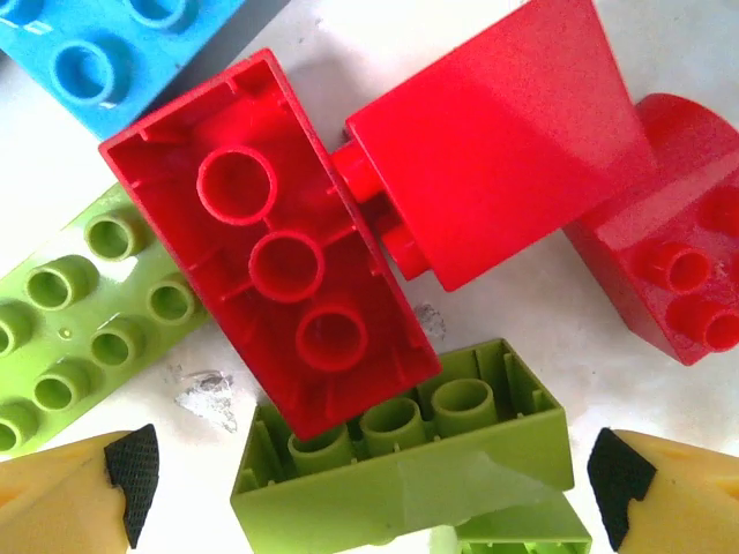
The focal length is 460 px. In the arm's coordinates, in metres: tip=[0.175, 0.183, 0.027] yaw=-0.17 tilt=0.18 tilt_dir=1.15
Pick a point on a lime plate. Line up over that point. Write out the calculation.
Lime plate: at (81, 313)
Going straight down, the gripper lands at: (372, 453)
Gap right in the picture ≈ -0.060 m
Gap up in the picture ≈ 0.027 m
Picture right, in the arm's axes = (cos(yaw), sin(yaw)) = (cos(-0.17), sin(-0.17)) = (0.986, -0.169)
Picture up, in the arm's axes = (-sin(yaw), cos(yaw)) = (0.169, 0.986)
Move = gap right × picture right + gap up × picture up = -0.060 × (0.986, -0.169) + 0.027 × (0.169, 0.986) = (-0.055, 0.037) m
Goal = tip + move = (0.175, 0.183) + (-0.055, 0.037) = (0.120, 0.220) m
Length of the move = √((-0.055)² + 0.037²) = 0.066 m
Already lined up (within 0.02 m)? 0.066 ≥ 0.02, so no
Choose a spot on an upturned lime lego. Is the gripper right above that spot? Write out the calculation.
Upturned lime lego: at (404, 463)
Going straight down, the gripper lands at: (372, 453)
Gap right in the picture ≈ 0.005 m
Gap up in the picture ≈ 0.005 m, ignoring height (the point only appears below the landing spot because of the viewpoint)
Picture right, in the arm's axes = (cos(yaw), sin(yaw)) = (cos(-0.17), sin(-0.17)) = (0.986, -0.169)
Picture up, in the arm's axes = (-sin(yaw), cos(yaw)) = (0.169, 0.986)
Move = gap right × picture right + gap up × picture up = 0.005 × (0.986, -0.169) + 0.005 × (0.169, 0.986) = (0.006, 0.004) m
Goal = tip + move = (0.175, 0.183) + (0.006, 0.004) = (0.181, 0.187) m
Length of the move = √(0.006² + 0.004²) = 0.007 m
Lined up (within 0.02 m)? 0.007 < 0.02, so yes
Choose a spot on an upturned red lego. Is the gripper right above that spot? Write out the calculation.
Upturned red lego: at (278, 247)
Going straight down, the gripper lands at: (372, 453)
Gap right in the picture ≈ -0.017 m
Gap up in the picture ≈ 0.043 m
Picture right, in the arm's axes = (cos(yaw), sin(yaw)) = (cos(-0.17), sin(-0.17)) = (0.986, -0.169)
Picture up, in the arm's axes = (-sin(yaw), cos(yaw)) = (0.169, 0.986)
Move = gap right × picture right + gap up × picture up = -0.017 × (0.986, -0.169) + 0.043 × (0.169, 0.986) = (-0.009, 0.045) m
Goal = tip + move = (0.175, 0.183) + (-0.009, 0.045) = (0.166, 0.228) m
Length of the move = √((-0.009)² + 0.045²) = 0.046 m
Lined up (within 0.02 m)? 0.046 ≥ 0.02, so no
